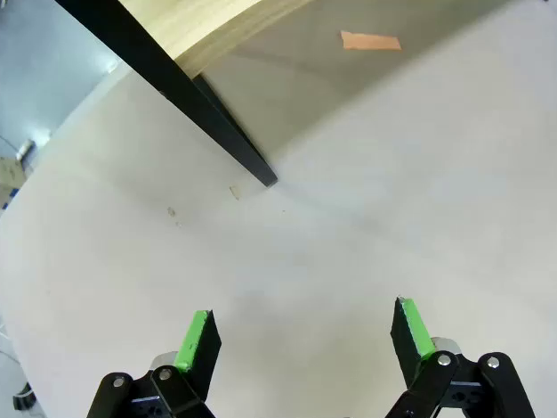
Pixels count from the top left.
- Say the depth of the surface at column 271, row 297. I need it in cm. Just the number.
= 24.4
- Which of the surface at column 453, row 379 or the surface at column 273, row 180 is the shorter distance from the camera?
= surface at column 453, row 379
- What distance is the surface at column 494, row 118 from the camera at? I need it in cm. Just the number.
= 23.3
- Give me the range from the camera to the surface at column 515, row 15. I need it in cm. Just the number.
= 24.3
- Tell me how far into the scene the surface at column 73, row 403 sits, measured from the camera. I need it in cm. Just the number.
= 26.1
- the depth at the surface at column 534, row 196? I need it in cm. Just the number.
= 21.6
